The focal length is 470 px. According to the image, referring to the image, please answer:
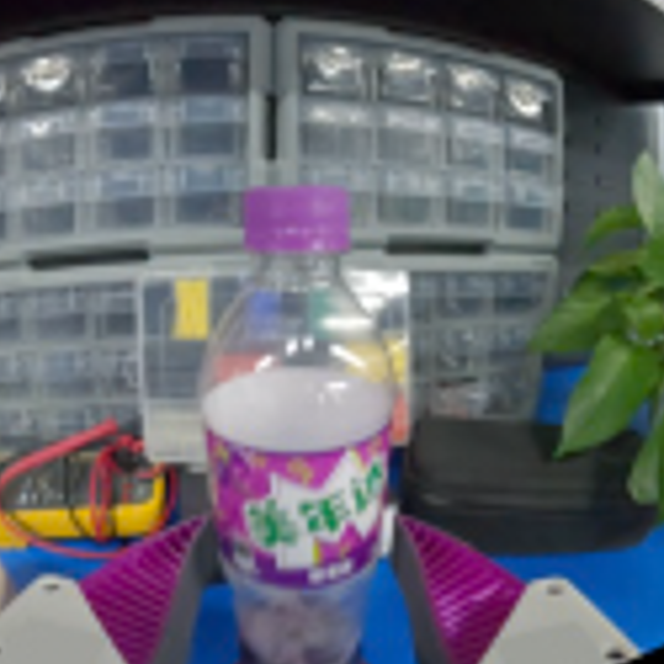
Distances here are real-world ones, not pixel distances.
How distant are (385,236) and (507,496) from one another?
0.708 ft

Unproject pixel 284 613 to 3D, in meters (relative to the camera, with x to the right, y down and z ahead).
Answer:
(-0.015, 0.097, 0.139)

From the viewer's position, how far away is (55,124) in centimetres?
27.3

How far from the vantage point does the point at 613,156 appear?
597 mm

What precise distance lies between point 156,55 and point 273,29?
9.0 cm

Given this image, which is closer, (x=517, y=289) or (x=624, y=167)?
(x=517, y=289)

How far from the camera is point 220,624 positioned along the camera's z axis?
232 mm

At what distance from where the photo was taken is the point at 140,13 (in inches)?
14.85

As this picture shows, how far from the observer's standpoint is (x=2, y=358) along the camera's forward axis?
1.023ft

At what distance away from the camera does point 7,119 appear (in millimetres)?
259

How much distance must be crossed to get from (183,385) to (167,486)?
7.8 centimetres

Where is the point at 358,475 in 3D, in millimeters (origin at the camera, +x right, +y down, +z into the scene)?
(8, 39, 124)

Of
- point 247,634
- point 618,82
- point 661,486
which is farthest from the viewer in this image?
point 618,82

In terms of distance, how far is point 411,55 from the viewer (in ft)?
1.068

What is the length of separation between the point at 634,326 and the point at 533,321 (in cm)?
15.1

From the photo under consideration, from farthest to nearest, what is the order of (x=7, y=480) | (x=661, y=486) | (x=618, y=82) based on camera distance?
(x=618, y=82)
(x=7, y=480)
(x=661, y=486)

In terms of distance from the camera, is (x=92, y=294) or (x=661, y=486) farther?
(x=92, y=294)

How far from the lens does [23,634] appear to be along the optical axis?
0.063 meters

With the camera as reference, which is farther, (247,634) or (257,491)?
(247,634)

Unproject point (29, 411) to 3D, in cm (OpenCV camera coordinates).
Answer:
(-25.7, 6.8, 33.2)

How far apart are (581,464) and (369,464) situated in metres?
0.229

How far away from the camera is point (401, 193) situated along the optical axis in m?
0.358

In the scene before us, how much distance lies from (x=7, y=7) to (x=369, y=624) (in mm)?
574
